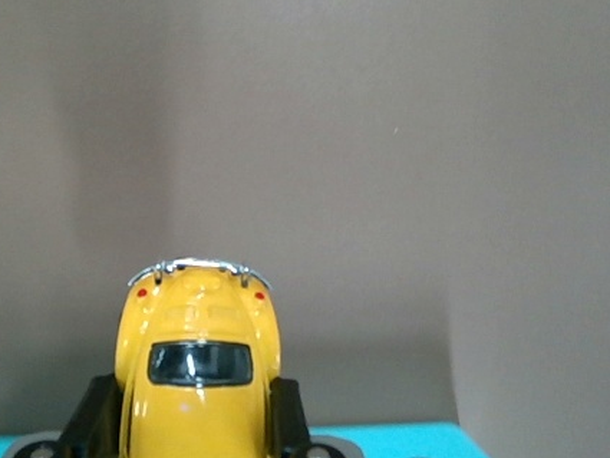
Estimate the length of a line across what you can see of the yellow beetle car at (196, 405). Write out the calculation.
Actual size ≈ 3.6 cm
Edges: (123, 404), (267, 407)
Size in the image = √((267 - 123)² + (407 - 404)²) = 144 px
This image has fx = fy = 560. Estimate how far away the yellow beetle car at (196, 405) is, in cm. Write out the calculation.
Depth = focal length · actual size / size in the image = 560 · 3.6 / 144 = 14.0 cm
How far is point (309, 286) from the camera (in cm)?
30.6
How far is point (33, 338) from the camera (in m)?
0.31
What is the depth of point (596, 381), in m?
0.32
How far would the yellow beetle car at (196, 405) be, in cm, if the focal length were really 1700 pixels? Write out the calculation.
Depth = focal length · actual size / size in the image = 1700 · 3.6 / 144 = 42.5 cm
